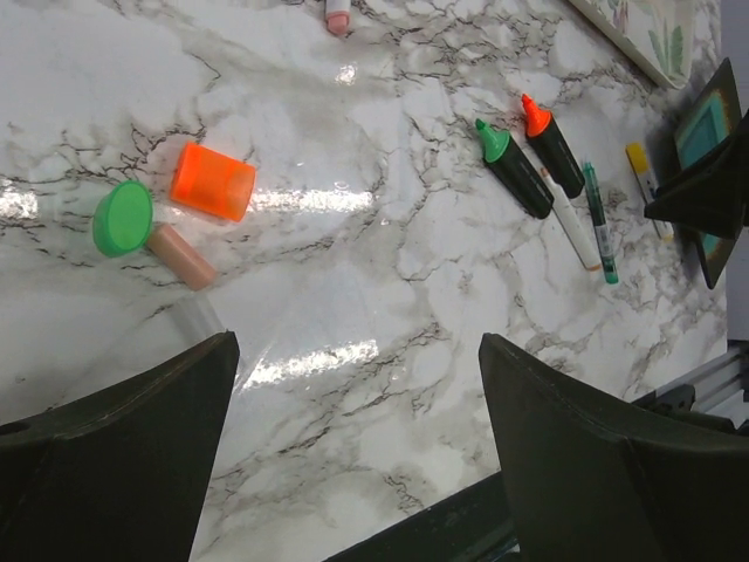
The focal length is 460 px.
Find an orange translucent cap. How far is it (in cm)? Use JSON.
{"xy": [212, 182], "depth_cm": 19.5}
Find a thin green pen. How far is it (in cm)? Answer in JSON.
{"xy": [591, 184], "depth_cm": 40.1}
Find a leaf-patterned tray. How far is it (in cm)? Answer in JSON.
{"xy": [653, 29], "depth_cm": 47.6}
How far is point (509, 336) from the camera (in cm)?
34.1
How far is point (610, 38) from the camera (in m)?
0.419
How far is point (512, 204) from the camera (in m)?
0.341
